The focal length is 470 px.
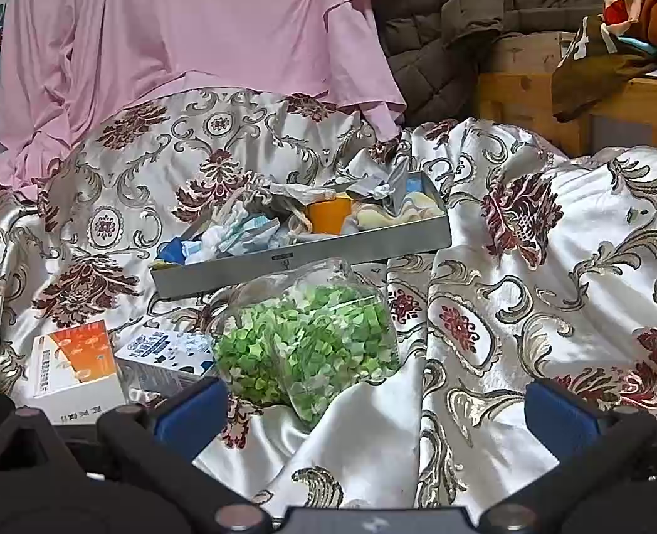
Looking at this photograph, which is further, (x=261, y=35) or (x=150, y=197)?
(x=261, y=35)

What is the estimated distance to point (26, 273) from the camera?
54.1 cm

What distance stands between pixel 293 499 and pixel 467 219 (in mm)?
394

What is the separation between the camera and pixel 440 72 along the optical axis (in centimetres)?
85.3

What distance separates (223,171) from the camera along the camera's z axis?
0.785 m

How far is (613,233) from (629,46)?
297 millimetres

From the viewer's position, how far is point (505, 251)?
41.8 centimetres

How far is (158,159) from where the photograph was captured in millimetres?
782

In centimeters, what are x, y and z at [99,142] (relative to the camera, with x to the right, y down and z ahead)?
(-47.1, -25.0, 84.5)

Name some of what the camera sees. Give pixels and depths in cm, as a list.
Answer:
- bedspread (654, 285): 28.7 cm

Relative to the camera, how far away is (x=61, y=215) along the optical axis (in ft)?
2.391

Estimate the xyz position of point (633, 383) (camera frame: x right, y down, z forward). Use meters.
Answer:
(0.193, 0.075, 0.245)

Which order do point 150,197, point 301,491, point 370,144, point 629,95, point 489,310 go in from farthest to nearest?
point 370,144 > point 150,197 > point 629,95 > point 489,310 > point 301,491

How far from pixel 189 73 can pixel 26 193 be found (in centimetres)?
45.1

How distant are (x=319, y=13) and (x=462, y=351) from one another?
107.8cm

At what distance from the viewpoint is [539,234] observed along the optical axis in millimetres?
437

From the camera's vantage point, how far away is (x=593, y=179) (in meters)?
0.378

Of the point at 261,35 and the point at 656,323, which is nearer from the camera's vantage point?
the point at 656,323
